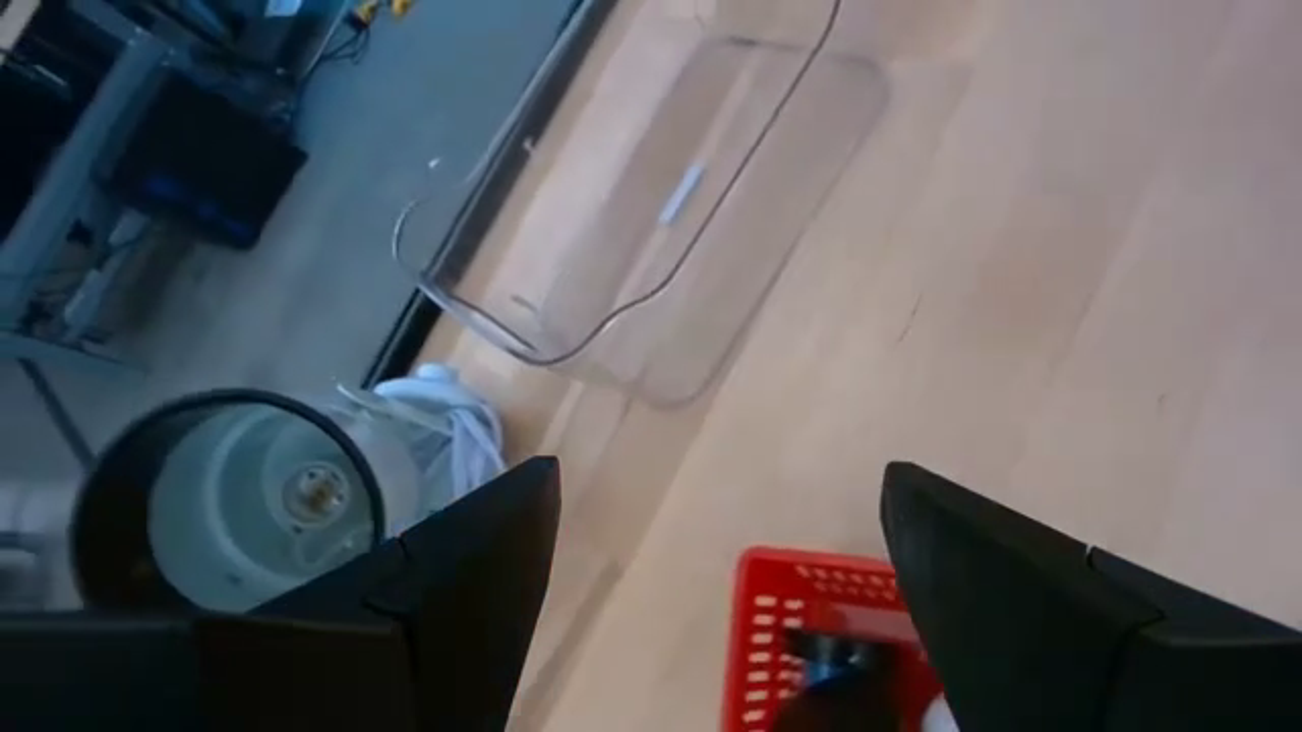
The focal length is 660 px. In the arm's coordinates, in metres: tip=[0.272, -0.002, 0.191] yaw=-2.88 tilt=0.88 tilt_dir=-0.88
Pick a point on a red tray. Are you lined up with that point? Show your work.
Red tray: at (833, 641)
Going straight down, the gripper lands at: (900, 597)
Error right in the image ≈ -0.020 m
Error up in the image ≈ -0.018 m
Image right, in the arm's axes = (cos(yaw), sin(yaw)) = (cos(-2.88), sin(-2.88)) = (-0.966, -0.259)
Image up, in the arm's axes = (-sin(yaw), cos(yaw)) = (0.259, -0.966)
Move = error right × image right + error up × image up = -0.020 × (-0.966, -0.259) + (-0.018) × (0.259, -0.966) = (0.015, 0.023) m
New position = tip + move = (0.272, -0.002) + (0.015, 0.023) = (0.287, 0.021) m
Distance to move = √(0.015² + 0.023²) = 0.027 m
Lined up (within 0.02 m)? 0.027 ≥ 0.02, so no
